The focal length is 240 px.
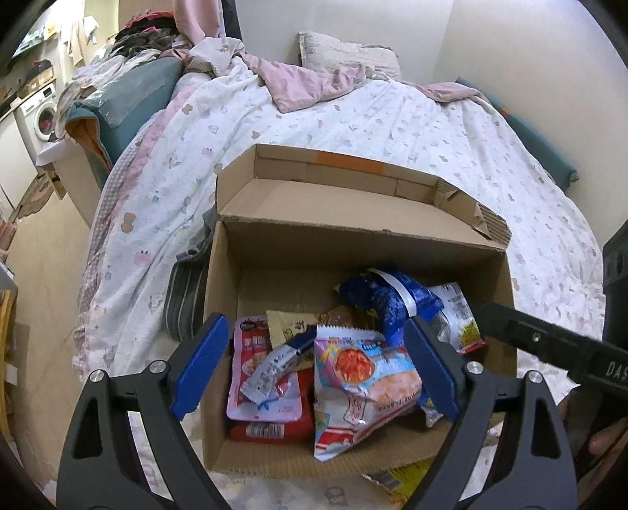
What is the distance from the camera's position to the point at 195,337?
0.279ft

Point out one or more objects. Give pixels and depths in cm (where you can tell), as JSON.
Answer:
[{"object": "open cardboard box", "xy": [243, 283], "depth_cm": 25.0}, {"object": "pink blanket", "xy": [314, 82], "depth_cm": 63.5}, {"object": "pink pouch", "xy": [251, 368]}, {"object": "washing machine", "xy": [41, 113]}, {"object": "pillow", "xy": [345, 51], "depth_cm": 102.1}, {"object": "dark blue bag", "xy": [388, 302], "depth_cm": 19.2}]

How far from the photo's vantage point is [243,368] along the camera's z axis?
19.1 centimetres

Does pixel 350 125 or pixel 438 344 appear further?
pixel 350 125

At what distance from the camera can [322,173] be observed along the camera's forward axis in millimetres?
330

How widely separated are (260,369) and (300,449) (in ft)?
0.26

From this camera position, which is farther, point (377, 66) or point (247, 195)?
point (377, 66)

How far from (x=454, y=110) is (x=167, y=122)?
109.9cm

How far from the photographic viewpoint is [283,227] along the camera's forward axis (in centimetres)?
17.3

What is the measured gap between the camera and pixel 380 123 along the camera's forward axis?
0.56m

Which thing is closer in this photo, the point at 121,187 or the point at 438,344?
the point at 438,344

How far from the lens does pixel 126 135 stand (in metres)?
0.28

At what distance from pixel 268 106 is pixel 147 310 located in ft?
1.90

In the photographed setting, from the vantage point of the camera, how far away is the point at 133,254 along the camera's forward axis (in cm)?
25.0

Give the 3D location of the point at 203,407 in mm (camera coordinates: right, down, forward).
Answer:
(-70, 98, 117)

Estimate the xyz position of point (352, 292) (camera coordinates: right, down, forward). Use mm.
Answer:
(36, 40, 233)

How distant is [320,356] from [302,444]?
95 mm

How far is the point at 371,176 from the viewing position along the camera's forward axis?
33.9 cm
